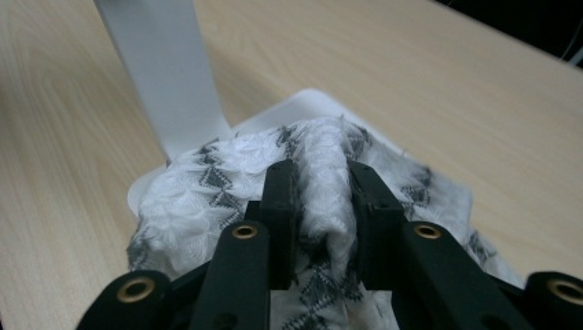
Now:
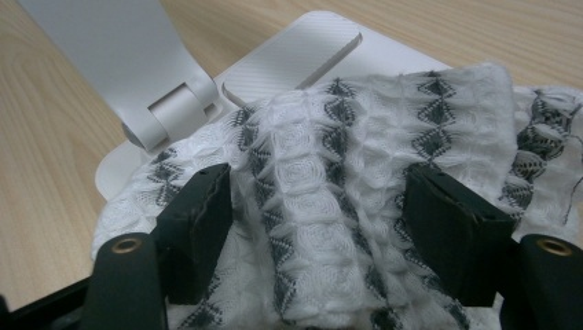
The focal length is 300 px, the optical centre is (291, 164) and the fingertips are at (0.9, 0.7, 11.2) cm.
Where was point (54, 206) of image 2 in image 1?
[79, 215]
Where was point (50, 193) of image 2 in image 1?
[75, 201]
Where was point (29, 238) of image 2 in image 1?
[55, 238]
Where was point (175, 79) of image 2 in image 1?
[211, 134]
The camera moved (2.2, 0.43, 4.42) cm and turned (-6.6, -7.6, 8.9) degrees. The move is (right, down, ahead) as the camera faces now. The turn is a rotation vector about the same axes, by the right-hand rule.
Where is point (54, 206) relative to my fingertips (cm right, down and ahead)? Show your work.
In image 1: (79, 215)
Lens distortion: small
Without the rotation = (79, 215) rotated by (6.6, 7.6, -8.9) degrees = (143, 204)
Parallax in x = 143 - 54 = 89 px
Pixels from centre = 143 - 291 = -148 px
Depth = (focal length * move right - pixels from centre * move ahead) / parallax = (300 * 2.2 - (-148) * 4.42) / 89 = (660 - (-654.16)) / 89 = 1314.16 / 89 = 14.8 cm
Right of the camera = (x - centre x) * depth / focal length = (54 - 291) * 14.8 / 300 = -11.7 cm
Down from the camera = (y - centre y) * depth / focal length = (206 - 164) * 14.8 / 300 = 2.1 cm
Offset = (right, down, depth) - fingertips = (-11.7, 2.1, 14.8) - (0.9, 0.7, 11.2) = (-12.6, 1.4, 3.6) cm
Would closing now pinch that exact spot? no
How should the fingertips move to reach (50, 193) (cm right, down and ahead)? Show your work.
In image 1: (75, 201)
Lens distortion: small
Without the rotation = (75, 201) rotated by (6.6, 7.6, -8.9) degrees = (137, 192)
Parallax in x = 137 - 50 = 87 px
Pixels from centre = 137 - 291 = -154 px
Depth = (focal length * move right - pixels from centre * move ahead) / parallax = (300 * 2.2 - (-154) * 4.42) / 87 = (660 - (-680.68)) / 87 = 1340.68 / 87 = 15.4 cm
Right of the camera = (x - centre x) * depth / focal length = (50 - 291) * 15.4 / 300 = -12.4 cm
Down from the camera = (y - centre y) * depth / focal length = (193 - 164) * 15.4 / 300 = 1.5 cm
Offset = (right, down, depth) - fingertips = (-12.4, 1.5, 15.4) - (0.9, 0.7, 11.2) = (-13.3, 0.8, 4.2) cm
Would closing now pinch that exact spot? no
